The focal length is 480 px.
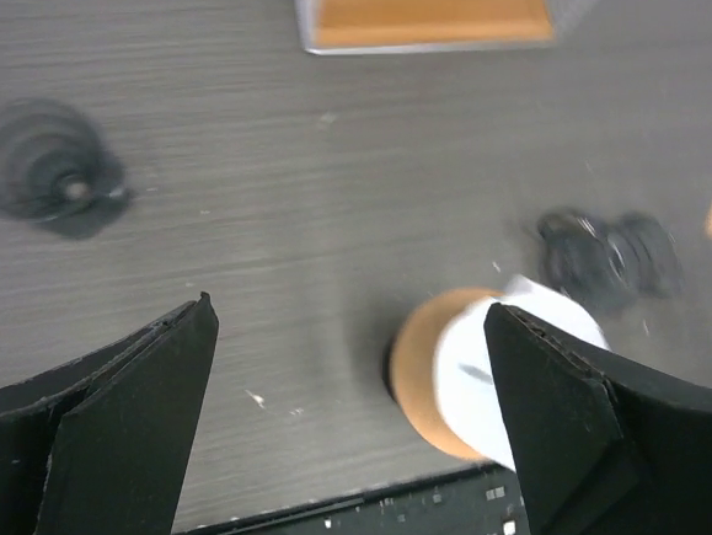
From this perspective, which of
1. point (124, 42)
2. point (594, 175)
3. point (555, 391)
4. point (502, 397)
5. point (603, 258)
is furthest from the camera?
point (594, 175)

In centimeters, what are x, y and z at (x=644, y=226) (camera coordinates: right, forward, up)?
(27.9, 45.7, 3.9)

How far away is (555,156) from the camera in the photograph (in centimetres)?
54.5

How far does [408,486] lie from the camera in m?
0.459

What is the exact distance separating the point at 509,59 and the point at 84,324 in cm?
53.5

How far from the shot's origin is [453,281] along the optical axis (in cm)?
50.0

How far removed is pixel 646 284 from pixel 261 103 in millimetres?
430

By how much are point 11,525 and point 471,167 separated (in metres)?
0.514

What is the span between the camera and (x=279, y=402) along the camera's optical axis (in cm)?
45.4

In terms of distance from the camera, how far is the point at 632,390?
7.8cm

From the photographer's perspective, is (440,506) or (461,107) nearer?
(440,506)

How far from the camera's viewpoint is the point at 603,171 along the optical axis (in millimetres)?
552

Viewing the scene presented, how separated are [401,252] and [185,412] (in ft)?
1.273

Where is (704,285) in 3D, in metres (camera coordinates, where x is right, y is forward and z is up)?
(0.402, 0.545, -0.021)

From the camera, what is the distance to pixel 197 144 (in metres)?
0.486

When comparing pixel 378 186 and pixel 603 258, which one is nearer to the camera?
pixel 603 258

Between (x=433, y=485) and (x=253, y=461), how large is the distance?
17.2 centimetres

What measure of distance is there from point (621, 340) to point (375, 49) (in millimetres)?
418

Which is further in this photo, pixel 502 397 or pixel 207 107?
pixel 207 107

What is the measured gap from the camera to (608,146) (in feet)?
1.833

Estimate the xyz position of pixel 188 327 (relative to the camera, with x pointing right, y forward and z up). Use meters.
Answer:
(-0.044, 0.127, -0.016)

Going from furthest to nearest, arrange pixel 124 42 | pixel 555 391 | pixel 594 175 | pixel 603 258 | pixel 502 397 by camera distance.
pixel 594 175, pixel 124 42, pixel 603 258, pixel 502 397, pixel 555 391

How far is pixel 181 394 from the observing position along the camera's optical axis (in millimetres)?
122
